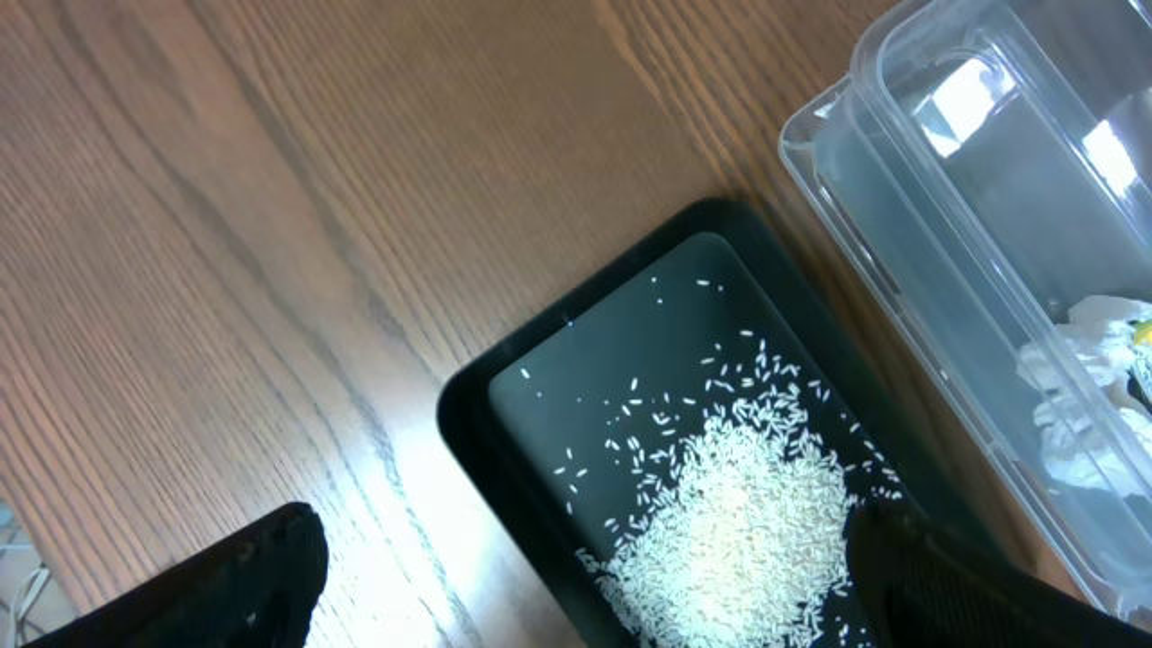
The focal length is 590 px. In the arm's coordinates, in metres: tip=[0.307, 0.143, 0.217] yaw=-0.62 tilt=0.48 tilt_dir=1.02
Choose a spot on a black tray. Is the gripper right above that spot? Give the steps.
Black tray: pixel (533, 402)
Spot straight below the gripper: (591, 397)
Offset right in the image ~ -0.032 m
Offset up in the image ~ -0.003 m
Image right, in the arm's axes = (cos(yaw), sin(yaw)) = (cos(-0.62), sin(-0.62)) = (0.814, -0.581)
Image up, in the arm's axes = (-sin(yaw), cos(yaw)) = (0.581, 0.814)
Move = offset right * image right + offset up * image up = -0.032 * (0.814, -0.581) + (-0.003) * (0.581, 0.814) = (-0.028, 0.016) m
Goal = tip + move = (0.307, 0.143) + (-0.028, 0.016) = (0.279, 0.159) m
Distance to move = sqrt((-0.028)**2 + 0.016**2) = 0.032 m
Lined up (within 0.02 m)? 0.032 >= 0.02, so no
